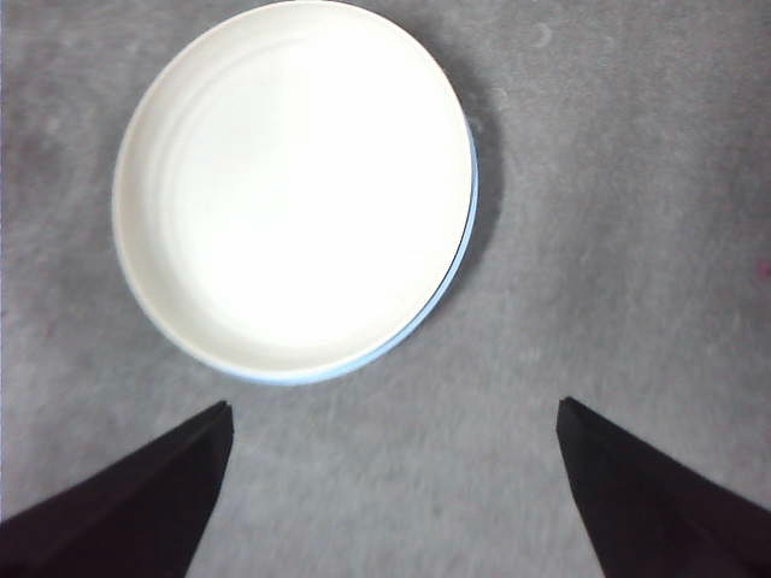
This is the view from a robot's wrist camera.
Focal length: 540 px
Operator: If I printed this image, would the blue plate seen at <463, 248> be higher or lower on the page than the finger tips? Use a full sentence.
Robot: In the image, the blue plate seen at <463, 248> appears higher than the finger tips.
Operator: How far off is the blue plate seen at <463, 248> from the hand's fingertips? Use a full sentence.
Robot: Distance from the claw tips to the blue plate seen at <463, 248> is estimated at 158 mm.
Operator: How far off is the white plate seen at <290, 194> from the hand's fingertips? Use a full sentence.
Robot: Distance from the claw tips to the white plate seen at <290, 194> is estimated at 223 mm.
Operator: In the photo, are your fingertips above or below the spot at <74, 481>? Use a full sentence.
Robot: In the photo, the fingertips are above the spot at <74, 481>.
